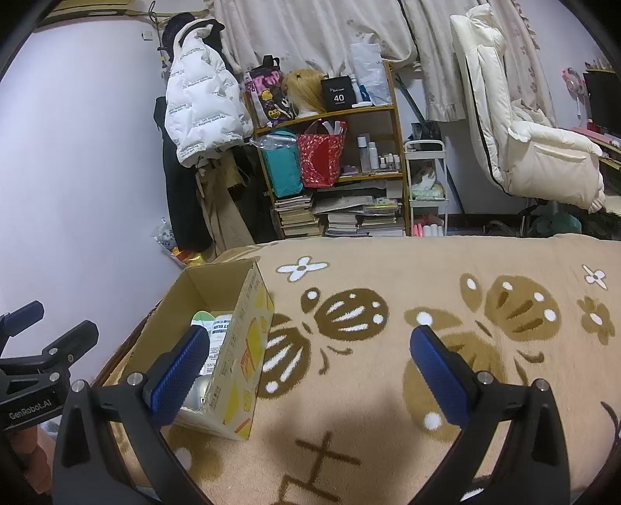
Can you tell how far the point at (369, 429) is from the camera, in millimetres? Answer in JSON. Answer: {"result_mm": 212}
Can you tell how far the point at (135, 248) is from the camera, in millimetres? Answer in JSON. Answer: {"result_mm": 1018}
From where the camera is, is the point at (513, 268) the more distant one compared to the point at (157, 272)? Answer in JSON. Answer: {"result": false}
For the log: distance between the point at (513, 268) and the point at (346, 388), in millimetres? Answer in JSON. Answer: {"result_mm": 394}
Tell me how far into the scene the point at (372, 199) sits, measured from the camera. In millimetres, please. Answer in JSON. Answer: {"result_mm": 1172}
